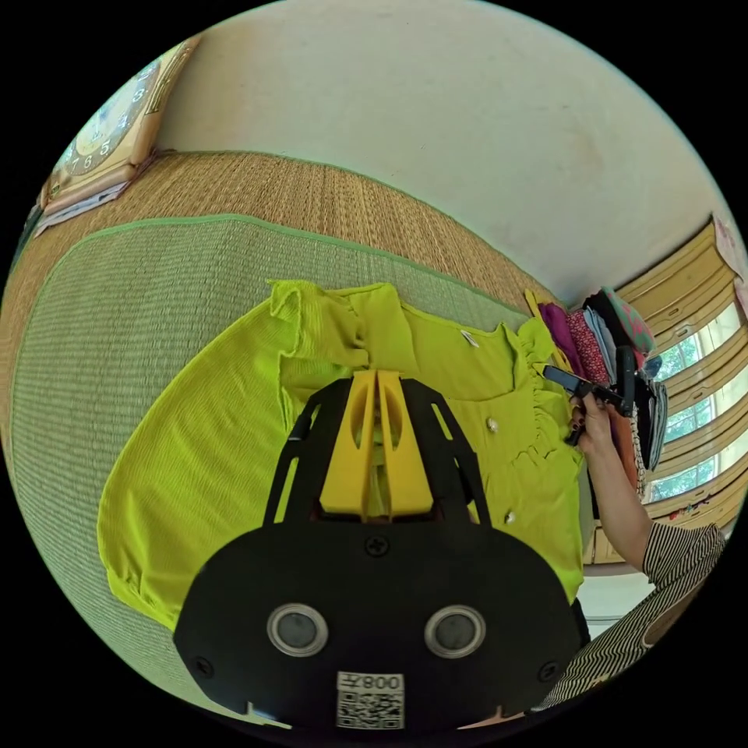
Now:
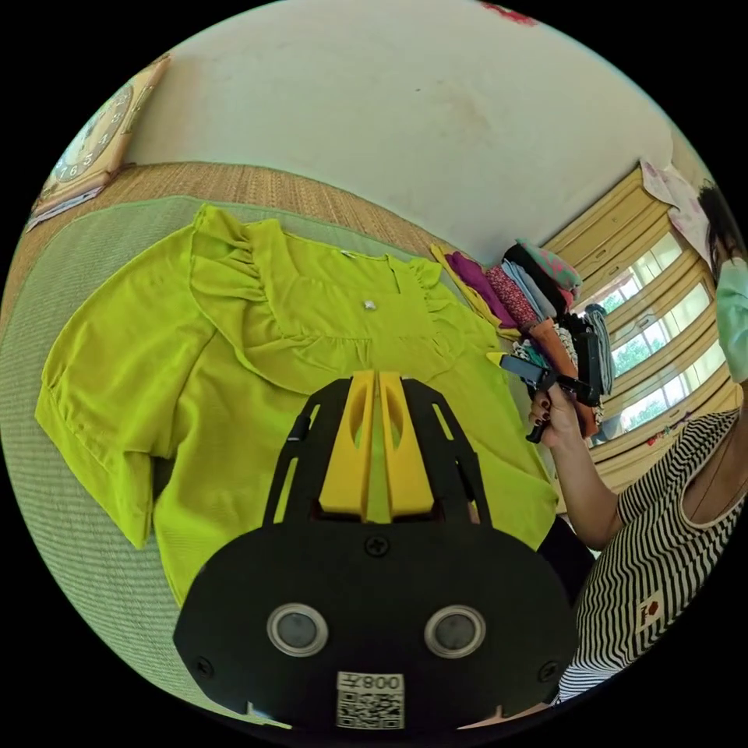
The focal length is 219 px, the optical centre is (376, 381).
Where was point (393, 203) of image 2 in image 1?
[491, 233]
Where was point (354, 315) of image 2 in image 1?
[479, 442]
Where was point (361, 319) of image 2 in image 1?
[484, 445]
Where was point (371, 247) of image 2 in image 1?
[483, 309]
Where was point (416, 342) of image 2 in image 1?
[522, 456]
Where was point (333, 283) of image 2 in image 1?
[460, 394]
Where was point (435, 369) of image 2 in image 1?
[531, 484]
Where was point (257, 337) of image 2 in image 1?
hidden
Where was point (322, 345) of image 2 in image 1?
hidden
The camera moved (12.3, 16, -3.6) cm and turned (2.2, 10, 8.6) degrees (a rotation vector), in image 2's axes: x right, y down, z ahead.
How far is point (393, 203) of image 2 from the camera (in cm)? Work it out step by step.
Same point in image 1: (491, 233)
Lens distortion: too large to triangulate
Estimated depth ≈ 62.4 cm
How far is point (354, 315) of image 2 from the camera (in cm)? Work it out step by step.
Same point in image 1: (479, 442)
Lens distortion: too large to triangulate
Estimated depth ≈ 29.7 cm
